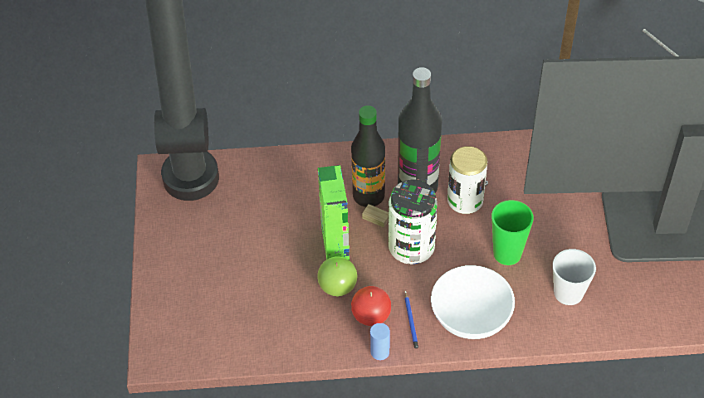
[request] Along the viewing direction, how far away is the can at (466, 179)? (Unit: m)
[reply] It's 2.20m away.
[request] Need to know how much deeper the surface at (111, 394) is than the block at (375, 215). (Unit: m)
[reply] Something like 0.54m.
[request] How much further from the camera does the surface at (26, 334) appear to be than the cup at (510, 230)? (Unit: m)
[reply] Approximately 0.69m.
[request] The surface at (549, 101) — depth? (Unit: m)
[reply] 1.99m from the camera.
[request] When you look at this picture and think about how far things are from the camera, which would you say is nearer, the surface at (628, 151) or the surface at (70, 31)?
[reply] The surface at (628, 151) sits closer.
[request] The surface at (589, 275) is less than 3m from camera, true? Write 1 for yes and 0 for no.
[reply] 1
